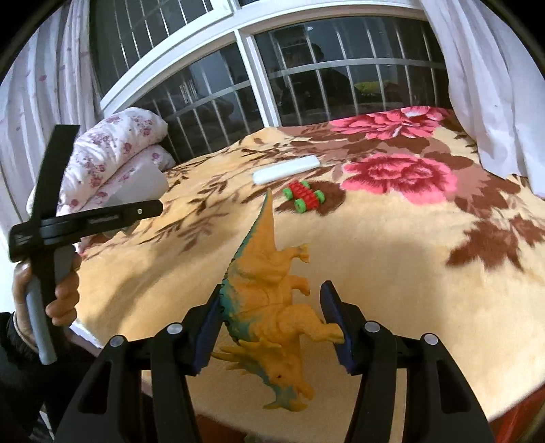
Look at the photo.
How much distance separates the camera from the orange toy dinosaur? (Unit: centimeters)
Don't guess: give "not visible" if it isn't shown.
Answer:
9.4 centimeters
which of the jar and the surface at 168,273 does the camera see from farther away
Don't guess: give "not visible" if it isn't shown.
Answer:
not visible
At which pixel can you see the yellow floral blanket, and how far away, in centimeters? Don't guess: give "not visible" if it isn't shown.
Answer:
392,256, 16.4 centimeters
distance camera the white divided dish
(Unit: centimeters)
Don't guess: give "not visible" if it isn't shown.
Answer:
not visible
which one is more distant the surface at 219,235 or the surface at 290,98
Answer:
the surface at 290,98
